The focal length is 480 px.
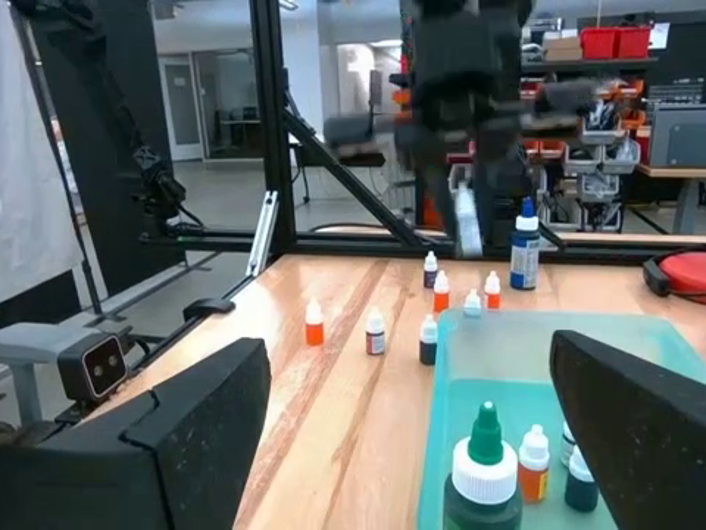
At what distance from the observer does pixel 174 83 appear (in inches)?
173.64

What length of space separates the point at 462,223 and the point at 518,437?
0.549ft

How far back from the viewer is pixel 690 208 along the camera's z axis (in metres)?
2.174

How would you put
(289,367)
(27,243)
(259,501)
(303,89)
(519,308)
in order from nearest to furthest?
(259,501) < (289,367) < (519,308) < (27,243) < (303,89)

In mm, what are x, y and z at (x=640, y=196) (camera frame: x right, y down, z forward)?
(1371, -326, 2230)

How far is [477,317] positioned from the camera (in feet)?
1.341

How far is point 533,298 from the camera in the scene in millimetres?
596

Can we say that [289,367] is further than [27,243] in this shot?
No

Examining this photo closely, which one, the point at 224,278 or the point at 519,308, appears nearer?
the point at 519,308

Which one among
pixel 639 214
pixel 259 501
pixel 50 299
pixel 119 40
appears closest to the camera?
pixel 259 501

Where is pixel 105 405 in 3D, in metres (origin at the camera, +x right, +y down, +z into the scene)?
(-0.213, 0.121, 0.413)

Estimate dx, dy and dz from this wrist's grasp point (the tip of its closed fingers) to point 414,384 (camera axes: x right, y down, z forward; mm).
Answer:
(42, 88, 317)

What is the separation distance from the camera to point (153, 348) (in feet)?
1.674

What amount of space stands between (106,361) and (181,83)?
4.557 metres

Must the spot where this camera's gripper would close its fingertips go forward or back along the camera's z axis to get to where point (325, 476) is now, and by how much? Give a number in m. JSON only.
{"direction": "forward", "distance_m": 0.216}

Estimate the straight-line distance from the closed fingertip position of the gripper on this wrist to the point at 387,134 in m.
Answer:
0.248

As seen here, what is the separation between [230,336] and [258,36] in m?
0.463

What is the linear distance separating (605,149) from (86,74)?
1943 millimetres

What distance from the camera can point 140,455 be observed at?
0.184ft

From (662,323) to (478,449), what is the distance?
10.04 inches

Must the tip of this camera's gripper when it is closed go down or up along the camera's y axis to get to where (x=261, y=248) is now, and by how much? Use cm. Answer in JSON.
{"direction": "up", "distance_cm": 4.5}

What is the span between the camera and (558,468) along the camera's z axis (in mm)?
318

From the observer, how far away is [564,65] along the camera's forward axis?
6.078 feet

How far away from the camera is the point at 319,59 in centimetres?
434.5

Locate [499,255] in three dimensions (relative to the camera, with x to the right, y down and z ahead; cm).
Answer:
(22.6, -1.5, 73.2)

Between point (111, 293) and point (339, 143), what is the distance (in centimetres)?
267.6

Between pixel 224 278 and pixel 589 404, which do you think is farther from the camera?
pixel 224 278
